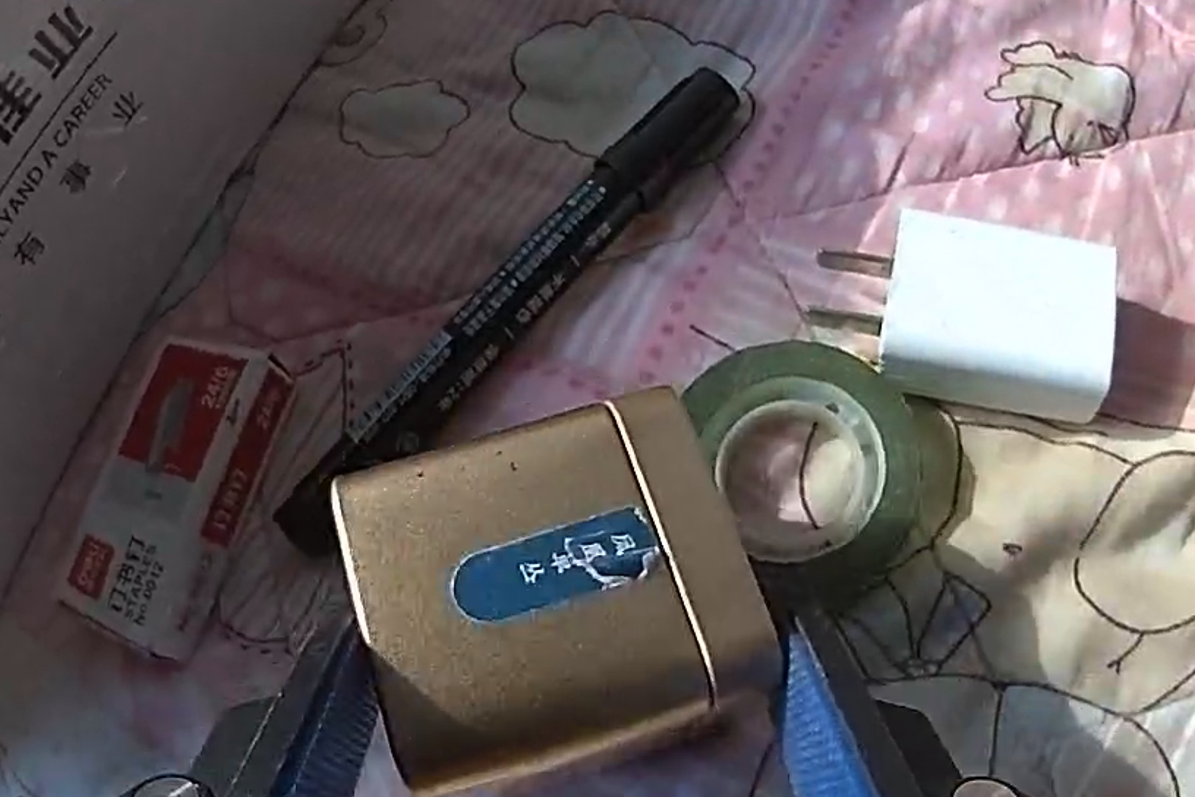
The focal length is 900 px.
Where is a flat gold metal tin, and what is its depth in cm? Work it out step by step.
Pixel: (533, 592)
Edge pixels: (371, 649), (739, 543)
Size in the image = sqrt((739 - 371)^2 + (649 - 543)^2) = 383 px
Real size: about 5.0 cm
Distance = focal length * real size / size in the image = 900 * 5.0 / 383 = 11.7 cm
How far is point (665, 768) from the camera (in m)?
0.146
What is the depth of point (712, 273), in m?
0.183
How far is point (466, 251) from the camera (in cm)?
20.5
